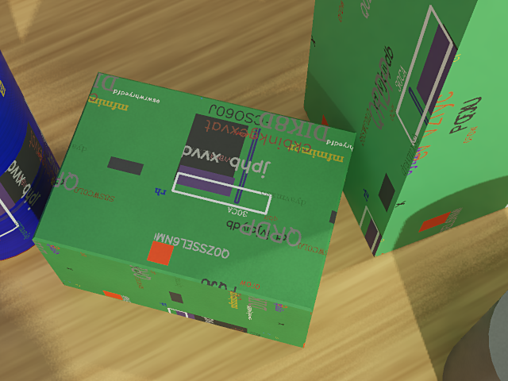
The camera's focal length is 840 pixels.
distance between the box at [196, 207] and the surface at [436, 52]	4.0 inches
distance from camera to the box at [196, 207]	10.5 inches
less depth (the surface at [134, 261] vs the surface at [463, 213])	the surface at [134, 261]
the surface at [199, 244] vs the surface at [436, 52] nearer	the surface at [436, 52]
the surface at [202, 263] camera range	10.2 inches
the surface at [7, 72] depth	9.8 inches
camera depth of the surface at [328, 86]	11.5 inches
